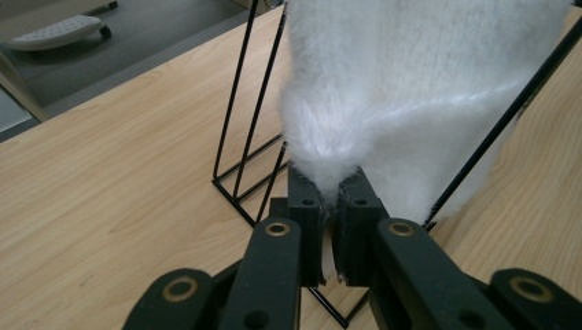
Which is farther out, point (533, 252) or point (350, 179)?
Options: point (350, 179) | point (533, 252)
point (533, 252)
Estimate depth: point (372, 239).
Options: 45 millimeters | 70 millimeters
70 millimeters
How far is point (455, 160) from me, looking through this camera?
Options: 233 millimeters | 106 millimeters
106 millimeters
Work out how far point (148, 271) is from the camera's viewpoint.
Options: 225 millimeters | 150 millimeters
225 millimeters
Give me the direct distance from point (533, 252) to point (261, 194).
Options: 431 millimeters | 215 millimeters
215 millimeters
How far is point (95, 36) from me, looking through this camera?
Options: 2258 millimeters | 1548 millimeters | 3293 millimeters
1548 millimeters
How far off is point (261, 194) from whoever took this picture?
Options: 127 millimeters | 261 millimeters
261 millimeters
